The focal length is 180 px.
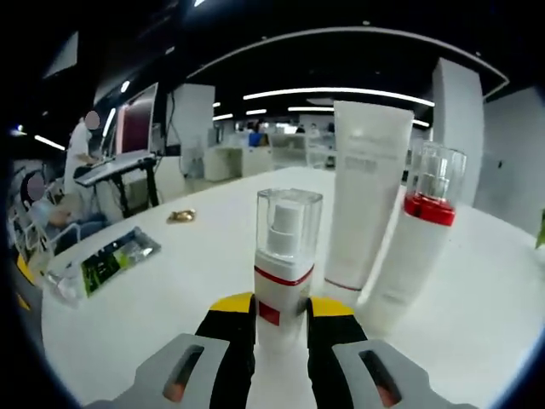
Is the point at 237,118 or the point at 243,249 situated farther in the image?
the point at 237,118

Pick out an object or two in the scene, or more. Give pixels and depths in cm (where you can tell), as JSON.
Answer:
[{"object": "sachet", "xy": [116, 260]}, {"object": "white table", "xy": [128, 319]}, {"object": "red collar", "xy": [429, 210], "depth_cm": 8.2}, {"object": "small white spray bottle", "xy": [285, 255], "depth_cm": 8.2}, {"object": "tall white tube", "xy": [367, 187], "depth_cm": 11.4}]

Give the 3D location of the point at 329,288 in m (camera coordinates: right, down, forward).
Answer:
(0.044, 0.072, 0.158)

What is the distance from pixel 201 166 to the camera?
3753 mm

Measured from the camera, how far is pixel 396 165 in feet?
0.338

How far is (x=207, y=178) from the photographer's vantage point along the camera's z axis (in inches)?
135.08

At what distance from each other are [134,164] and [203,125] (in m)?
4.461

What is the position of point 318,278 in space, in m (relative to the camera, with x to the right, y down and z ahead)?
(0.042, 0.080, 0.208)

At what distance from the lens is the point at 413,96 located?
2.875m

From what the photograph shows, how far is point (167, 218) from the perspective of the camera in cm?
34.0

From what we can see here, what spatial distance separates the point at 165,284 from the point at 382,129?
0.878 feet

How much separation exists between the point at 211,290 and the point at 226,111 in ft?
17.117

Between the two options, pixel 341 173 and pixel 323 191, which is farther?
pixel 323 191

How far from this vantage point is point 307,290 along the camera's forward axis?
0.311ft

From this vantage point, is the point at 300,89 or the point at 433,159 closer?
the point at 433,159

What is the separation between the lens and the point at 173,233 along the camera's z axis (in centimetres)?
28.8

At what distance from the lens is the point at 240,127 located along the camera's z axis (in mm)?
4571

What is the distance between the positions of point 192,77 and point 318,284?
514.4 centimetres
